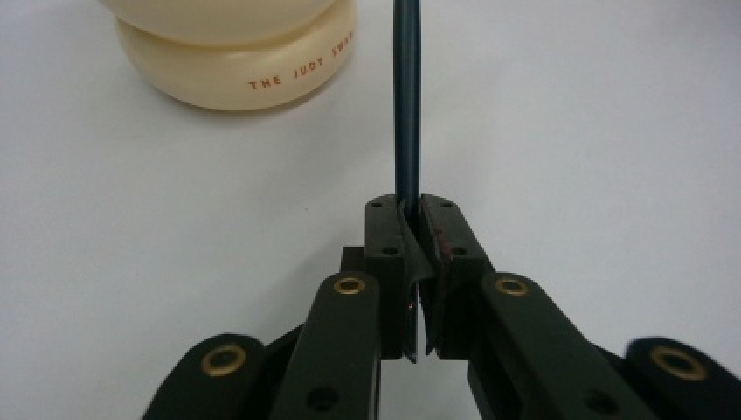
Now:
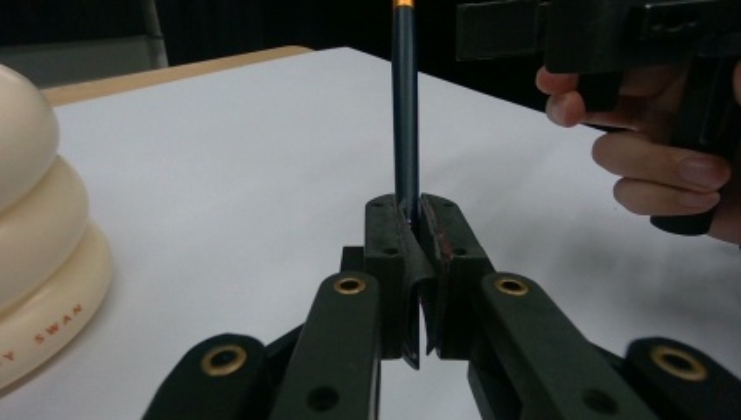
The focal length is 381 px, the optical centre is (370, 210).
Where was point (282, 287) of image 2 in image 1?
[496, 48]
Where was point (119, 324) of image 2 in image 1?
[365, 64]
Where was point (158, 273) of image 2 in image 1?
[379, 28]
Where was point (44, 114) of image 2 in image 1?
out of view
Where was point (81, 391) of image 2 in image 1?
[357, 107]
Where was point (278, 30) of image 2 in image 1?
out of view
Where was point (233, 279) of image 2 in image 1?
[448, 37]
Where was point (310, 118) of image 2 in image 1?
out of view
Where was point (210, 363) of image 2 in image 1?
on the gripper
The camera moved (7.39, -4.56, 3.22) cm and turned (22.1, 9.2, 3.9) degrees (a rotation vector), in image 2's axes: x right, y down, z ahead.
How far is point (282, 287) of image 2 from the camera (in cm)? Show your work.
Same point in image 1: (496, 48)
Lens distortion: small
Without the rotation = (496, 48) rotated by (-22.1, -9.2, -3.9) degrees = (418, 201)
Disparity in x = 418 - 282 = 136 px
Pixels from centre = 418 - 370 = 48 px
Depth = (focal length * move right - pixels from centre * move ahead) / disparity = (381 * 7.39 - 48 * 3.22) / 136 = (2815.59 - 154.56) / 136 = 2661.03 / 136 = 19.6 cm
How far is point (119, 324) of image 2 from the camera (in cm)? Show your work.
Same point in image 1: (365, 64)
Lens distortion: small
Without the rotation = (365, 64) rotated by (-22.1, -9.2, -3.9) degrees = (300, 219)
Disparity in x = 300 - 119 = 181 px
Pixels from centre = 300 - 370 = -70 px
Depth = (focal length * move right - pixels from centre * move ahead) / disparity = (381 * 7.39 - (-70) * 3.22) / 181 = (2815.59 - (-225.4)) / 181 = 3040.99 / 181 = 16.8 cm
